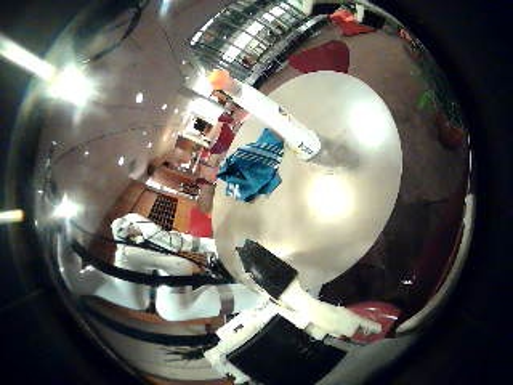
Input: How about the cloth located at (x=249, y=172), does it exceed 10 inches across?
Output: nope
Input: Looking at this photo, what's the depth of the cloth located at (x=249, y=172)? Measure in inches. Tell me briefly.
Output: The z-distance from the camera to the cloth located at (x=249, y=172) is 16.3 inches.
